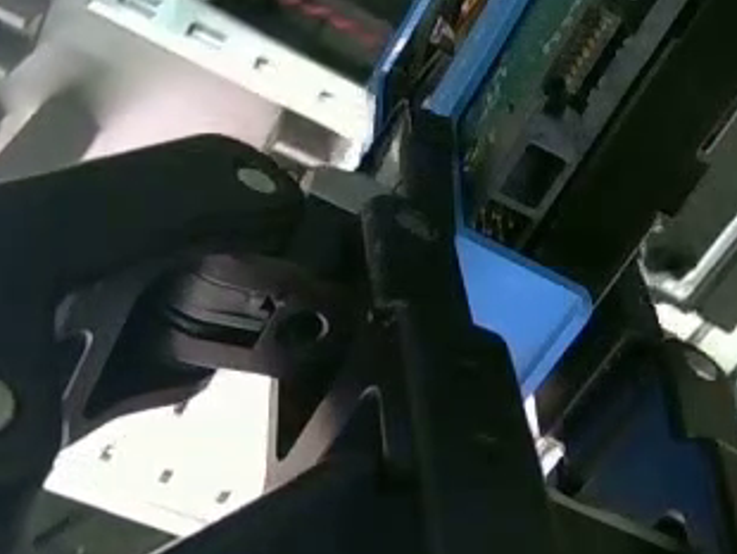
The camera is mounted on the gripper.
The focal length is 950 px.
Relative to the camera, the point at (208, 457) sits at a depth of 61.7cm.
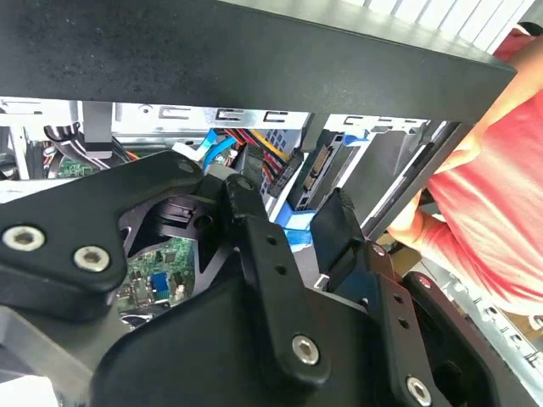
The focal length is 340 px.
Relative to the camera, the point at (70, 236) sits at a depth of 6.8cm.
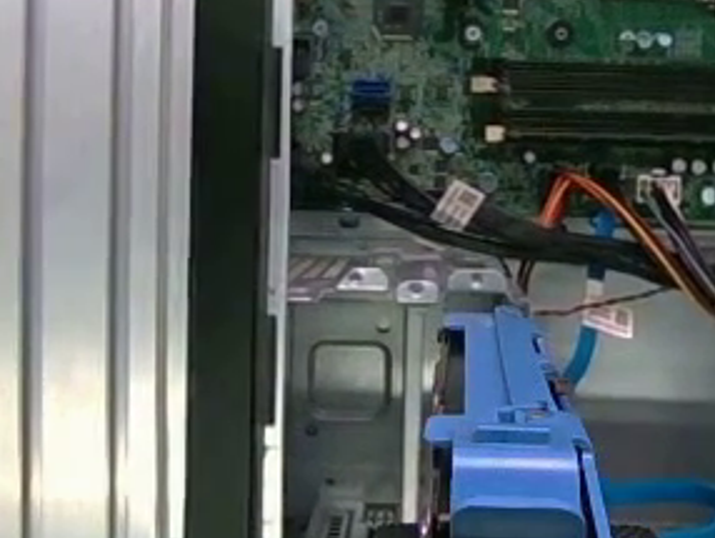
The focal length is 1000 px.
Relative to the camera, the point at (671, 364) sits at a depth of 45.8cm.
